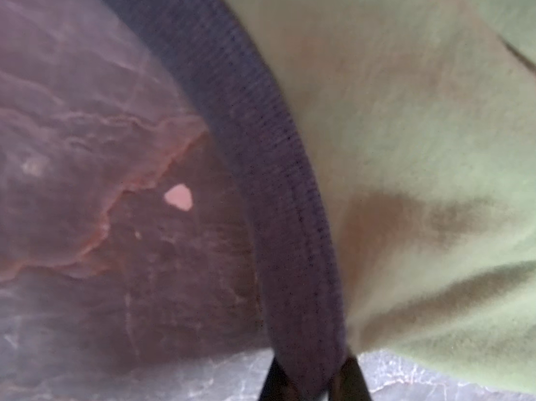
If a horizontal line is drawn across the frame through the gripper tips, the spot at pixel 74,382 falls below it.
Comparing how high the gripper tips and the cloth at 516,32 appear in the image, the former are lower.
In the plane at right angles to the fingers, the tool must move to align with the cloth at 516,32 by 2 inches to the right and 3 inches up.
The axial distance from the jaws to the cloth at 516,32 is 1 inch.
